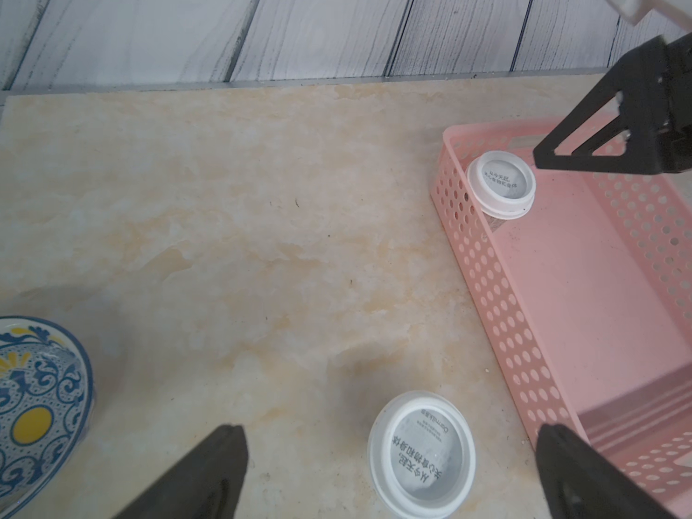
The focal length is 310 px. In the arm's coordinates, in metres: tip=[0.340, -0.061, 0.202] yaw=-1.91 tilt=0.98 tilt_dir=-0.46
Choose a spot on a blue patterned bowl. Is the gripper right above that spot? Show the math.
Blue patterned bowl: pixel (9, 397)
Where the gripper would land: (341, 435)
Gap right in the image: about -0.239 m
Gap up in the image: about 0.024 m
Image right, in the arm's axes = (cos(yaw), sin(yaw)) = (cos(-1.91), sin(-1.91)) = (-0.333, -0.943)
Image up, in the arm's axes = (-sin(yaw), cos(yaw)) = (0.943, -0.333)
Move = gap right * image right + gap up * image up = -0.239 * (-0.333, -0.943) + 0.024 * (0.943, -0.333) = (0.102, 0.217) m
New position = tip + move = (0.340, -0.061) + (0.102, 0.217) = (0.442, 0.156) m
Length of the move = sqrt(0.102^2 + 0.217^2) = 0.240 m
Lined up (within 0.02 m)? 0.240 >= 0.02, so no
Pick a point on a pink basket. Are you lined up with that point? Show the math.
Pink basket: pixel (643, 350)
Where the gripper would land: (341, 435)
Gap right in the image: about 0.321 m
Gap up in the image: about 0.074 m
Image right, in the arm's axes = (cos(yaw), sin(yaw)) = (cos(-1.91), sin(-1.91)) = (-0.333, -0.943)
Image up, in the arm's axes = (-sin(yaw), cos(yaw)) = (0.943, -0.333)
Move = gap right * image right + gap up * image up = 0.321 * (-0.333, -0.943) + 0.074 * (0.943, -0.333) = (-0.037, -0.327) m
New position = tip + move = (0.340, -0.061) + (-0.037, -0.327) = (0.303, -0.388) m
Length of the move = sqrt((-0.037)^2 + (-0.327)^2) = 0.329 m
Lined up (within 0.02 m)? 0.329 >= 0.02, so no
